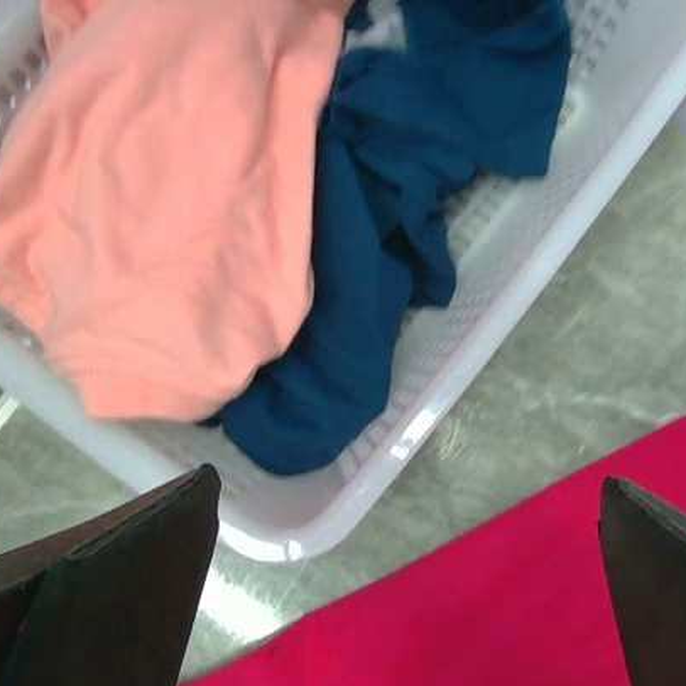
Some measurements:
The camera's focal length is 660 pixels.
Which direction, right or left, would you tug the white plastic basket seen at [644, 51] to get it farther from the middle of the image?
right
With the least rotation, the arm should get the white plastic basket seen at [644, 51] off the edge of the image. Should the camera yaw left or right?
left
